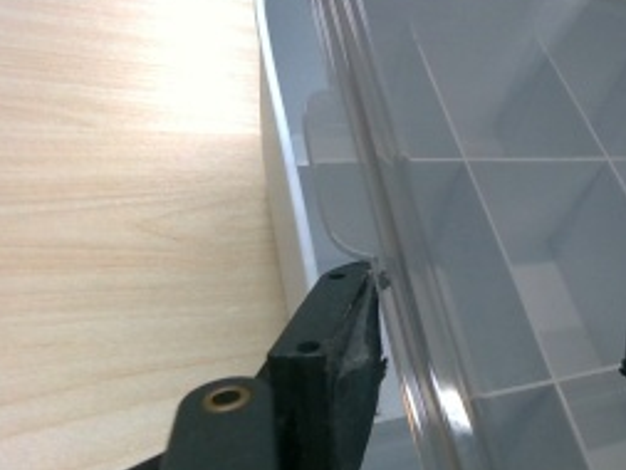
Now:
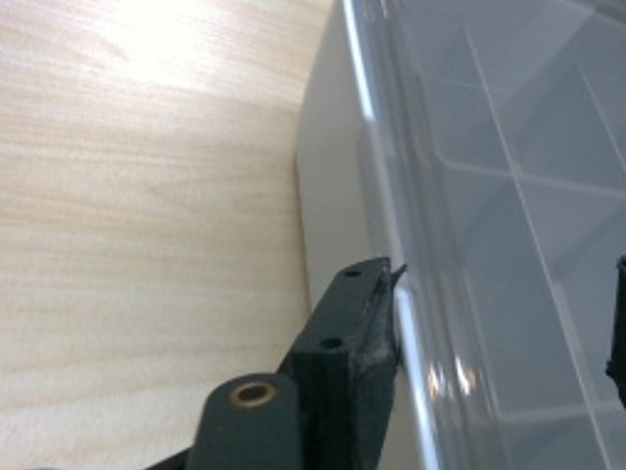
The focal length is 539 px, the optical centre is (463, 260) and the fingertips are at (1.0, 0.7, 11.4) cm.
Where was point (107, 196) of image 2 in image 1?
[97, 238]
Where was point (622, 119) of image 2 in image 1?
[599, 85]
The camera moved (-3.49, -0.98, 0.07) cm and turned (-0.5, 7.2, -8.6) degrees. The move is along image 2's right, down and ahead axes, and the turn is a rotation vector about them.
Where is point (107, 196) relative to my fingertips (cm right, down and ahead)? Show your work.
Same point in image 1: (97, 238)
Lens distortion: small
Without the rotation = (97, 238) rotated by (0.5, -7.2, 8.6) degrees = (-3, 165)
Shift in x = -3 - 107 = -110 px
Pixels from centre = -3 - 463 = -466 px
Depth = (focal length * move right - pixels from centre * move ahead) / shift = (539 * (-3.49) - (-466) * 0.07) / (-110) = (-1881.11 - (-32.62)) / (-110) = -1848.49 / (-110) = 16.8 cm
Right of the camera = (x - centre x) * depth / focal length = (107 - 463) * 16.8 / 539 = -11.1 cm
Down from the camera = (y - centre y) * depth / focal length = (196 - 260) * 16.8 / 539 = -2.0 cm
From the fingertips = (right, down, depth) - fingertips = (-11.1, -2.0, 16.8) - (1.0, 0.7, 11.4) = (-12.1, -2.7, 5.4) cm
Would closing now pinch that exact spot? no
